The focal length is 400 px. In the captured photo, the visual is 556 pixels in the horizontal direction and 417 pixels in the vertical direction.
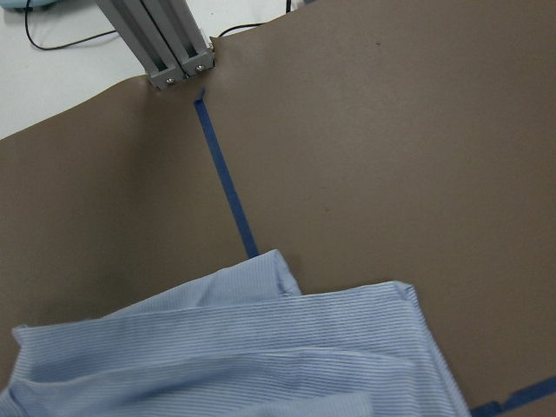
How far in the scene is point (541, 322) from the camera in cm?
29.7

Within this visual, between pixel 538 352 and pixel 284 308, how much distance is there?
0.619 ft

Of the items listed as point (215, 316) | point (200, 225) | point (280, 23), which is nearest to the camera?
point (215, 316)

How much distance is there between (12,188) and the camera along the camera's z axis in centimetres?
40.9

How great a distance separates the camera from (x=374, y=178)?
353 millimetres

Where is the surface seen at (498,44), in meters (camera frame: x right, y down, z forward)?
(0.204, -0.151, 0.372)

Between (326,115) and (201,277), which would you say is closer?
(201,277)

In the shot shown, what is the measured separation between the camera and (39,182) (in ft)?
1.334

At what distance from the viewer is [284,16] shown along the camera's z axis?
1.377 feet

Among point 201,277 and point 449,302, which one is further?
point 201,277

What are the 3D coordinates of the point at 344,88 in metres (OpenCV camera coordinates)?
(0.063, -0.114, 0.384)

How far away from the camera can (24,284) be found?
14.79 inches

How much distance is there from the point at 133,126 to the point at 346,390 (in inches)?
12.35

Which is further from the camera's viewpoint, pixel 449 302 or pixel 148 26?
pixel 148 26

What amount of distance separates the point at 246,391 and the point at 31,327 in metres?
0.208

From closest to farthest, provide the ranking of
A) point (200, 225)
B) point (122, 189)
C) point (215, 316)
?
point (215, 316) < point (200, 225) < point (122, 189)

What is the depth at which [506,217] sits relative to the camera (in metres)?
0.324

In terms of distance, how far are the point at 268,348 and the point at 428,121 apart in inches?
9.48

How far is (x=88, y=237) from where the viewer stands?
380 mm

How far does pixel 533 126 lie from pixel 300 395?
0.296 meters

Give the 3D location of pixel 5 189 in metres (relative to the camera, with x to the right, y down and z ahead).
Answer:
(-0.280, -0.018, 0.410)

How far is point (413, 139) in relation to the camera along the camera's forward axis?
1.173 feet

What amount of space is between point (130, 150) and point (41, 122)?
0.376 feet
